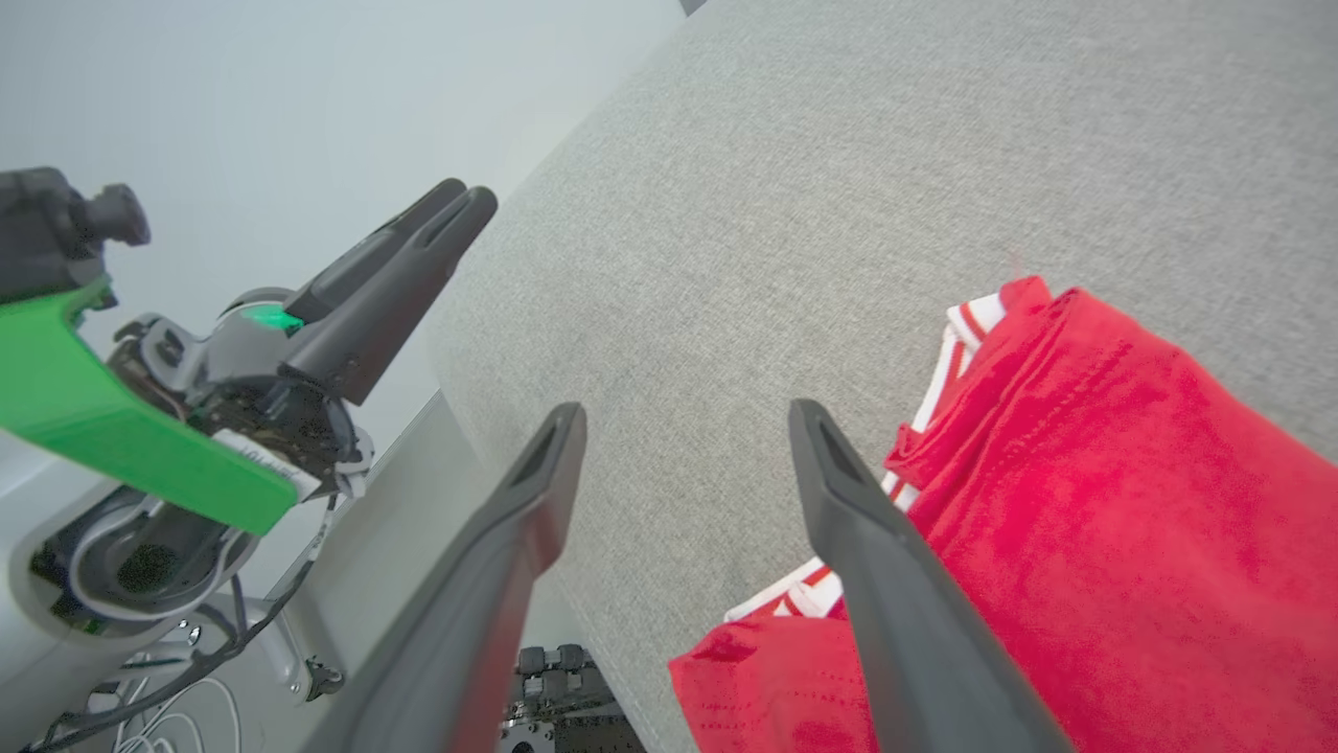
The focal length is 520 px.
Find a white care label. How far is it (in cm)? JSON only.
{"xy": [253, 451], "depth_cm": 14.6}
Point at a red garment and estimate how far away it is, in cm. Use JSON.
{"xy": [1126, 510], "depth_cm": 12.3}
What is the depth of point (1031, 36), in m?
0.25
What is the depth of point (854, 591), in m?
0.08
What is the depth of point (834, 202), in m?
0.26
